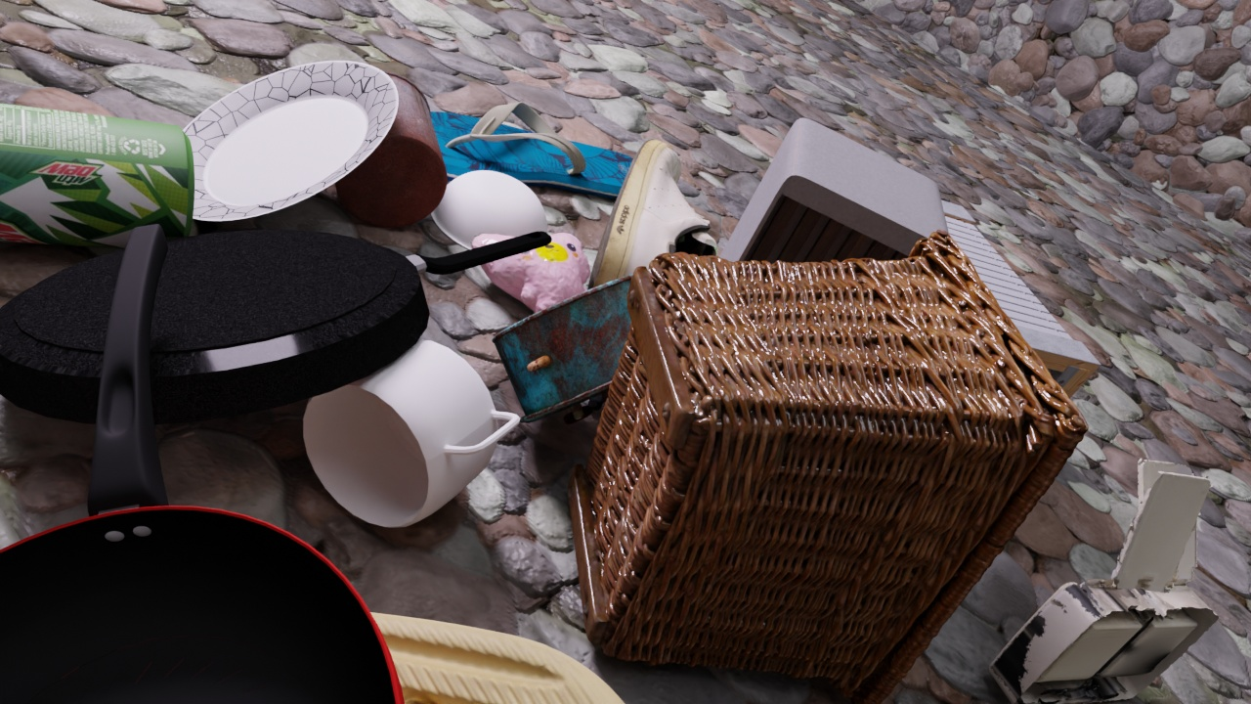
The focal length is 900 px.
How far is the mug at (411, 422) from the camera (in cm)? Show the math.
Edges: (330, 495), (470, 365)
Actual size across the view ≈ 10.7 cm
Size in the image = √((470 - 330)² + (495 - 365)²) = 191 px
Distance from the camera = focal length · actual size / size in the image = 900 · 10.7 / 191 = 50.4 cm
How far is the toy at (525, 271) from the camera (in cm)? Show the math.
Edges: (481, 267), (590, 267)
Actual size across the view ≈ 8.9 cm
Size in the image = 590 - 481 = 109 px
Distance from the camera = focal length · actual size / size in the image = 900 · 8.9 / 109 = 73.5 cm
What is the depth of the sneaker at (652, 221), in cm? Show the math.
Edges: (590, 278), (716, 243)
Actual size across the view ≈ 12.3 cm
Size in the image = √((716 - 590)² + (278 - 243)²) = 131 px
Distance from the camera = focal length · actual size / size in the image = 900 · 12.3 / 131 = 84.5 cm
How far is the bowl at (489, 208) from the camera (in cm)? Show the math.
Edges: (430, 216), (536, 194)
Actual size across the view ≈ 9.6 cm
Size in the image = √((536 - 430)² + (216 - 194)²) = 108 px
Distance from the camera = focal length · actual size / size in the image = 900 · 9.6 / 108 = 80.0 cm
